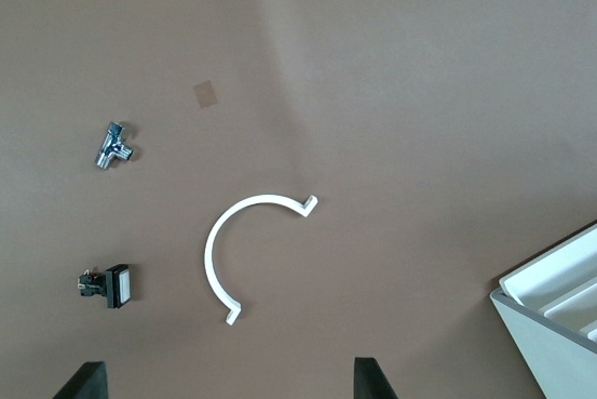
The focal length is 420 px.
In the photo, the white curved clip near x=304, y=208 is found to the right of the gripper.
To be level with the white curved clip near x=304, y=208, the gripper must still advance 37.1 centimeters.
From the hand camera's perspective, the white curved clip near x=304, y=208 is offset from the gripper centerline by 3.2 centimeters up.
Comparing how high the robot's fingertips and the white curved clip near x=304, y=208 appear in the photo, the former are lower.
